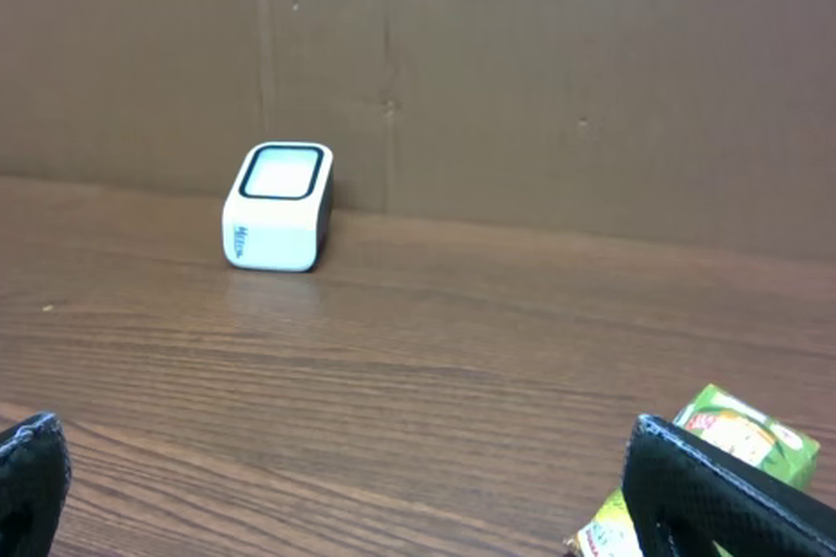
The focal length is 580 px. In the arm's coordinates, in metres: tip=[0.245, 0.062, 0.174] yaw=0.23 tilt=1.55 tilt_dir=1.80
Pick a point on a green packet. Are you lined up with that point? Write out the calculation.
Green packet: at (739, 435)
Going straight down, the gripper lands: below the image
Gap right in the image: about 0.188 m
Gap up in the image: about 0.138 m
Image right, in the arm's axes = (cos(yaw), sin(yaw)) = (cos(0.23), sin(0.23)) = (0.974, 0.228)
Image up, in the arm's axes = (-sin(yaw), cos(yaw)) = (-0.228, 0.974)
Move = gap right * image right + gap up * image up = 0.188 * (0.974, 0.228) + 0.138 * (-0.228, 0.974) = (0.152, 0.177) m
New position = tip + move = (0.245, 0.062) + (0.152, 0.177) = (0.397, 0.239) m
Distance to move = sqrt(0.152^2 + 0.177^2) = 0.233 m
Lined up (within 0.02 m)? 0.233 >= 0.02, so no
